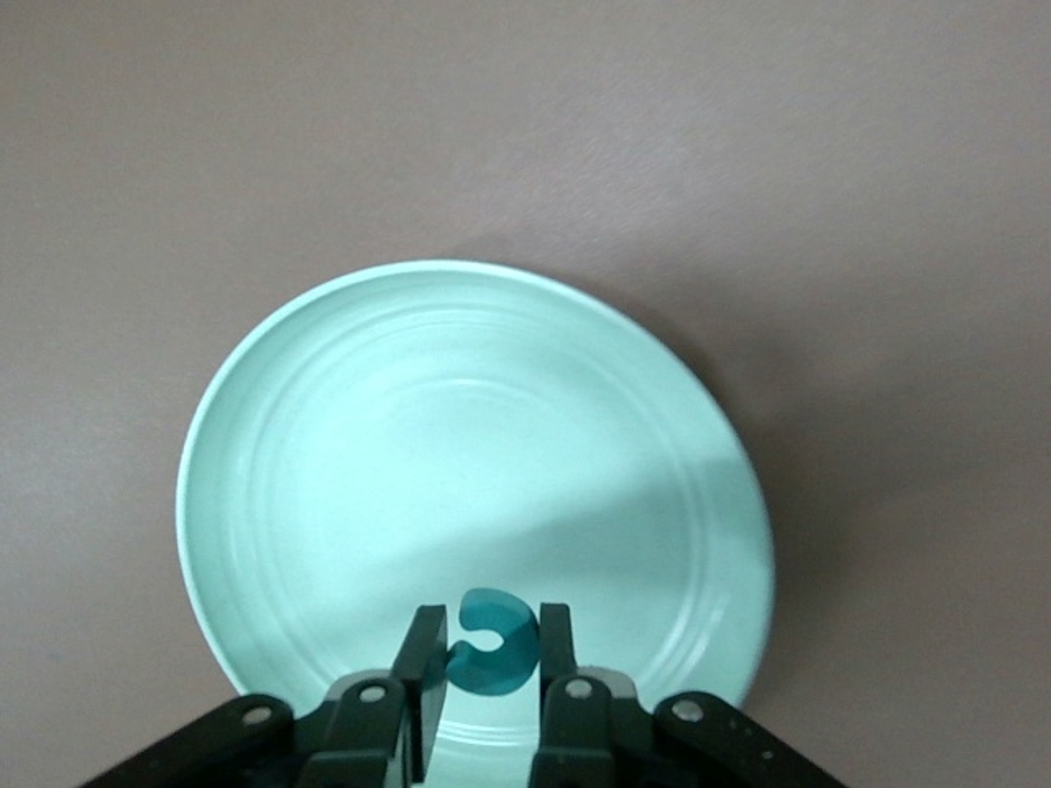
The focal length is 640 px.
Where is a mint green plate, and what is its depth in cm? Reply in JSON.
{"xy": [432, 430], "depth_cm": 21.0}
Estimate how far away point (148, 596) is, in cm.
25.8
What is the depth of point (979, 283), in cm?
18.0
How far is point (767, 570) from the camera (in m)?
0.19
